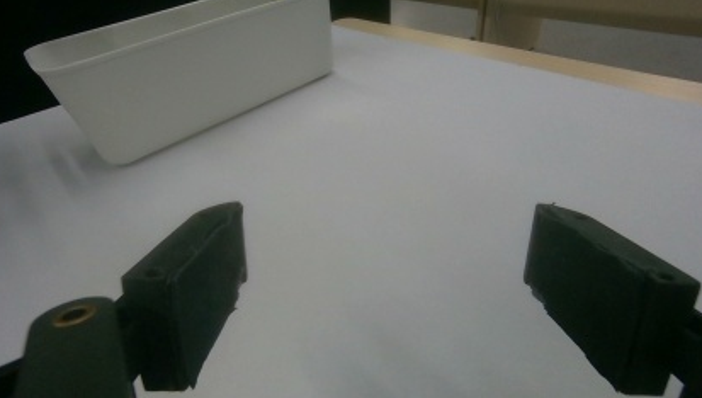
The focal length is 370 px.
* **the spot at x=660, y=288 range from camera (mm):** 64
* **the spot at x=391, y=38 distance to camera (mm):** 519
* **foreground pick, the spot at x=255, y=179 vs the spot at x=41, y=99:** spot at x=255, y=179
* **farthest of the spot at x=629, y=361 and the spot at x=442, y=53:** spot at x=442, y=53
